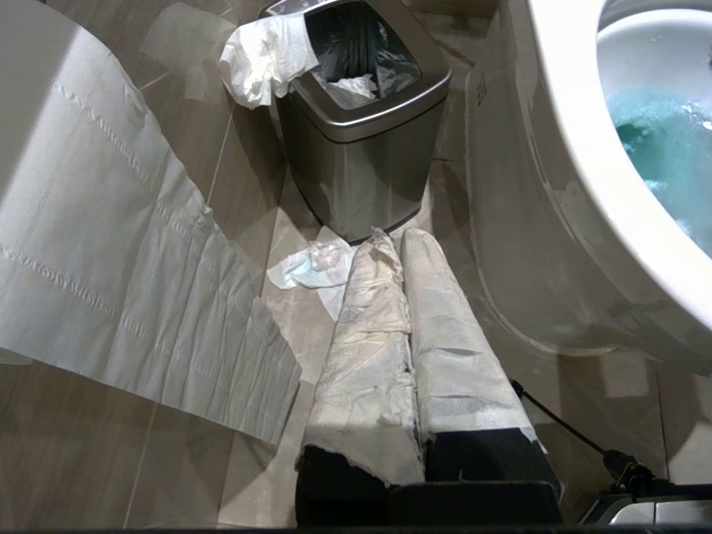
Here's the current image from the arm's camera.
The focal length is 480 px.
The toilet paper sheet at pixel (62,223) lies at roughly 16.0 cm from the camera.
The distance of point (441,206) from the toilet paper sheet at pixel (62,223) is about 76.8 cm.
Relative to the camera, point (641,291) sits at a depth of 34.2 cm.
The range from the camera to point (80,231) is 16.8 cm.
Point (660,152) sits 60.5 cm from the camera.
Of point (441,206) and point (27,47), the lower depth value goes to point (27,47).
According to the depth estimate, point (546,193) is 42.3 cm from the camera.
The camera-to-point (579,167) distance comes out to 36.8 cm.
